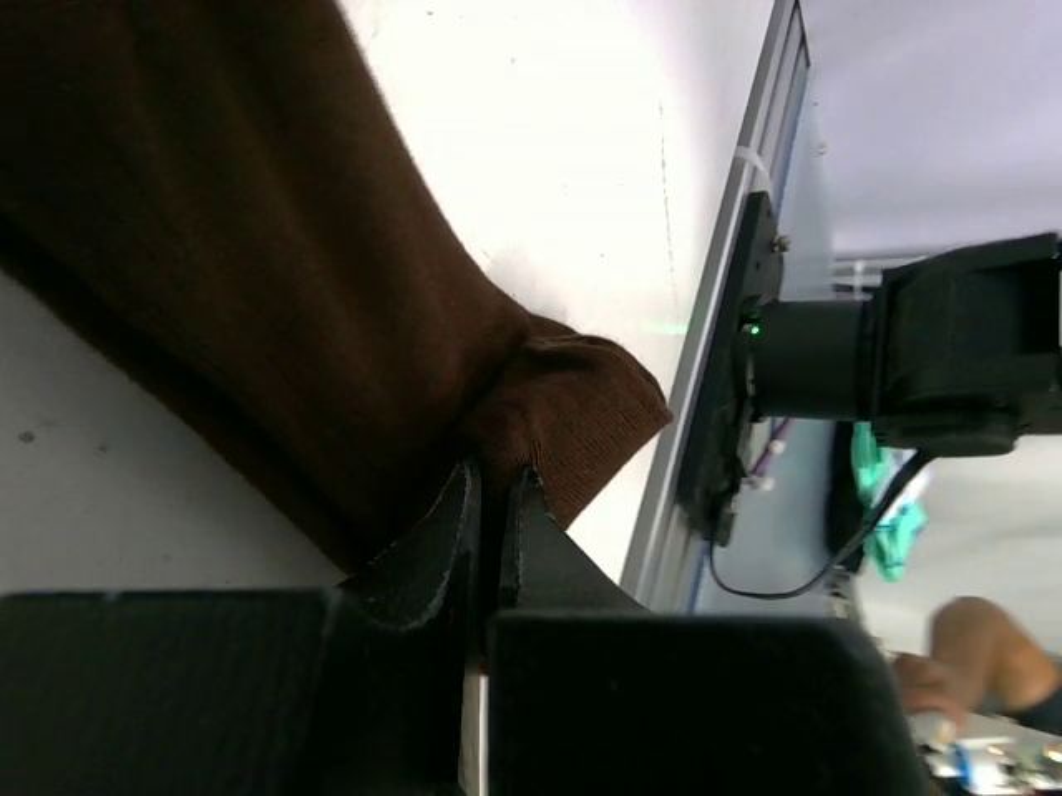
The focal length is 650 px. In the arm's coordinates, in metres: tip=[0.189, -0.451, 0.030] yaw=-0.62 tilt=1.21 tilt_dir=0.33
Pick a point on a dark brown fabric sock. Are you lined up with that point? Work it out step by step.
Dark brown fabric sock: pixel (219, 208)
Going straight down, the gripper lands at: (431, 472)
Gap right in the image ≈ -0.060 m
Gap up in the image ≈ 0.050 m
Image right, in the arm's axes = (cos(yaw), sin(yaw)) = (cos(-0.62), sin(-0.62)) = (0.814, -0.581)
Image up, in the arm's axes = (-sin(yaw), cos(yaw)) = (0.581, 0.814)
Move = gap right × image right + gap up × image up = -0.060 × (0.814, -0.581) + 0.050 × (0.581, 0.814) = (-0.020, 0.076) m
New position = tip + move = (0.189, -0.451) + (-0.020, 0.076) = (0.169, -0.375) m
Length of the move = √((-0.020)² + 0.076²) = 0.079 m
Lined up (within 0.02 m)? 0.079 ≥ 0.02, so no
